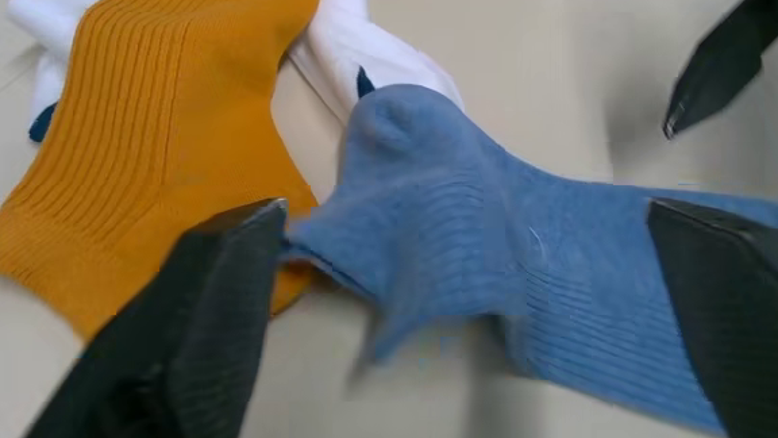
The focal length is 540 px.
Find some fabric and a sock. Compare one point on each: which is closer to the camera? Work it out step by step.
Fabric: pixel (477, 231), depth ≈ 13.0 cm
Sock: pixel (162, 142), depth ≈ 15.9 cm
Comparison: 13.0 < 15.9
Closer to the camera: fabric
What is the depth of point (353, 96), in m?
0.20
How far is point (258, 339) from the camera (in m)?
0.08
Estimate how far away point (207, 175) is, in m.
0.16
